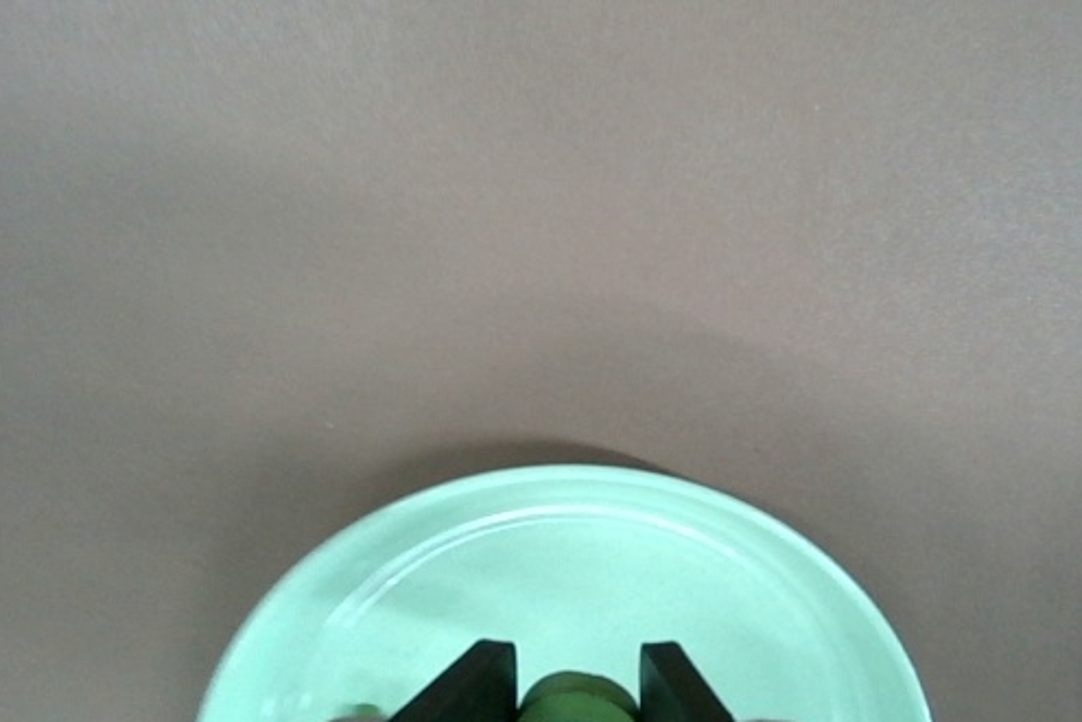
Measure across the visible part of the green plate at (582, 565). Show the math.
Physical size ≈ 15.6 cm
Opposite edges: (253, 614), (882, 619)
Apparent size = sqrt((882 - 253)^2 + (619 - 614)^2) = 629 px
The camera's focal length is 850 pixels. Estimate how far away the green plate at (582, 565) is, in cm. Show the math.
Depth = focal length * physical size / apparent size = 850 * 15.6 / 629 = 21.1 cm
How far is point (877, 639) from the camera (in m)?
0.217
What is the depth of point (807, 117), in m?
0.218
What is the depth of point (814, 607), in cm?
23.0
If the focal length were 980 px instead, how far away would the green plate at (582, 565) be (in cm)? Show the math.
Depth = focal length * physical size / apparent size = 980 * 15.6 / 629 = 24.3 cm
